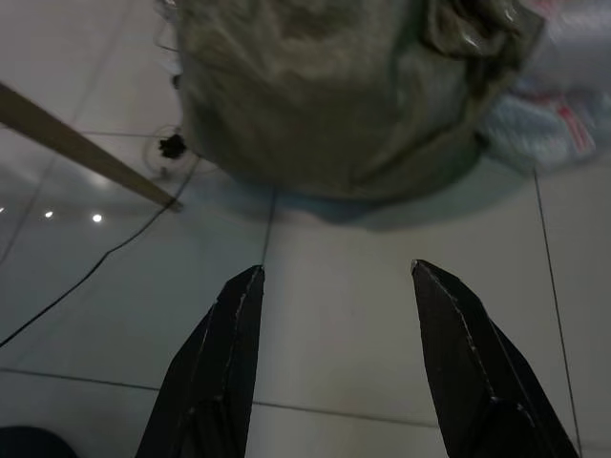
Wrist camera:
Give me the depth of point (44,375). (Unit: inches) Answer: It's about 30.3 inches away.
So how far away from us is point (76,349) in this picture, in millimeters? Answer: 775 millimeters from the camera.
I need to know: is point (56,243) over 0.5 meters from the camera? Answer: yep
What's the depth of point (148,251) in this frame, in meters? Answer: The depth is 0.833 meters.
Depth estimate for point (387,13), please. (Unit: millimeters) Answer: About 501 millimeters from the camera.
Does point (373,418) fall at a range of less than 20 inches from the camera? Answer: nope
